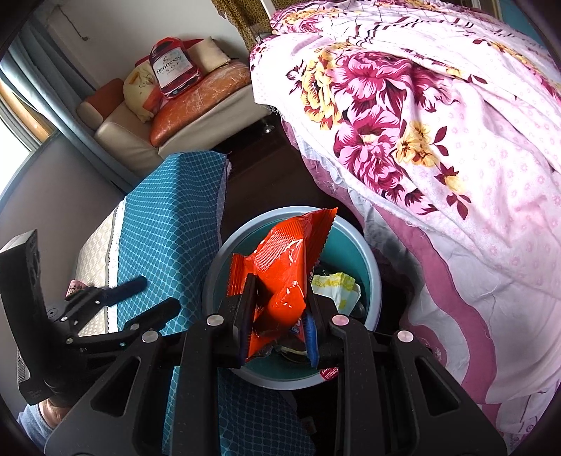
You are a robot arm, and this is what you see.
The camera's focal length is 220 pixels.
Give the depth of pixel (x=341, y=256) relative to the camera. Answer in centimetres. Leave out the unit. 32.0
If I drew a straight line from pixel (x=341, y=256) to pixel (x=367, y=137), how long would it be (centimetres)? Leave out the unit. 18.4
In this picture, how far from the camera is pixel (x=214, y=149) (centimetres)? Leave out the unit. 116.4
